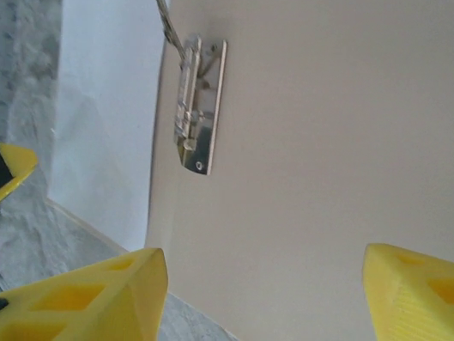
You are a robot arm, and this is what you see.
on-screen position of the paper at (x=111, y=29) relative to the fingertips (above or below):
above
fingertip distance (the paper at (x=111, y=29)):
326 mm
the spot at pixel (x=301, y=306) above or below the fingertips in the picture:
below
